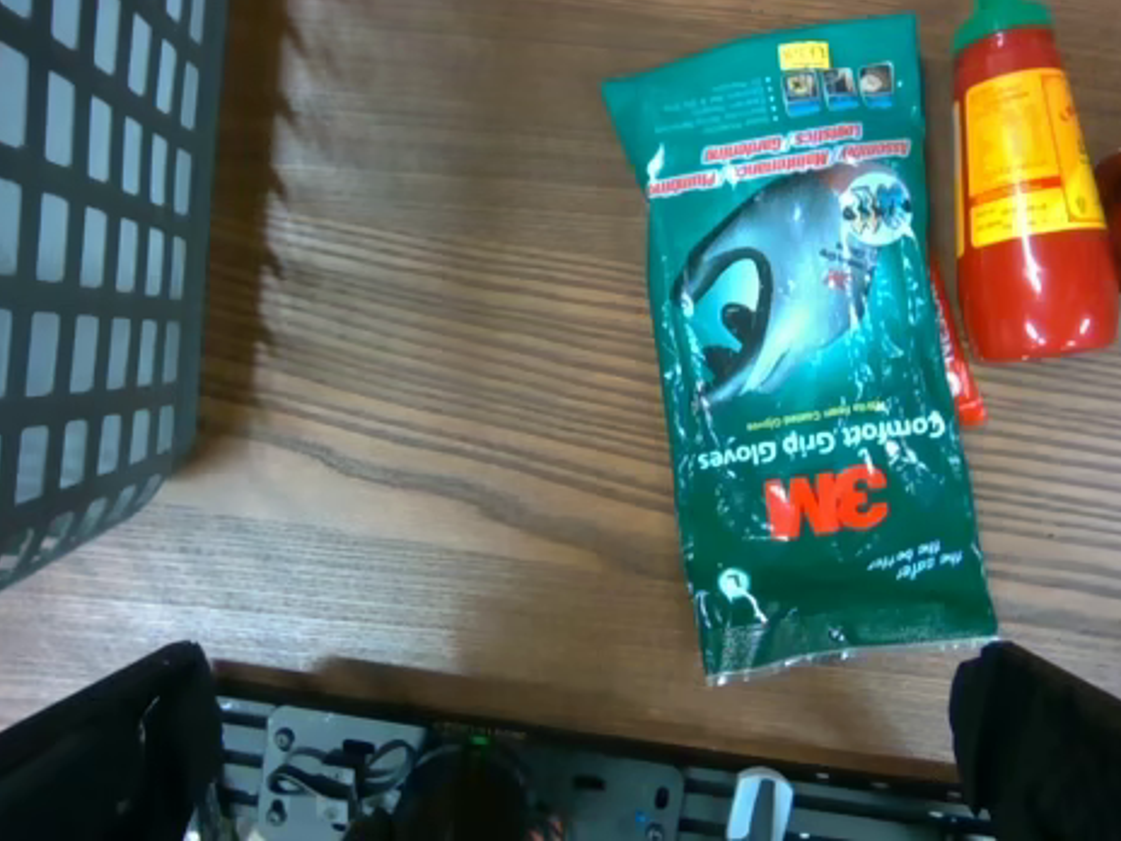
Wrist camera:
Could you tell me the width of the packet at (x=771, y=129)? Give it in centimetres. 12.5 cm
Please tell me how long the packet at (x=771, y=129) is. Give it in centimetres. I make the packet at (x=771, y=129) about 28.3 cm.
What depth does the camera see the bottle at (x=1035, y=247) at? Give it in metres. 0.321 m.
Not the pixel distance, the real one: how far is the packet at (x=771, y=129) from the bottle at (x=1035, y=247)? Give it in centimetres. The distance is about 12.0 cm.
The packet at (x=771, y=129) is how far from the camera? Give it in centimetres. Approximately 34.0 cm.
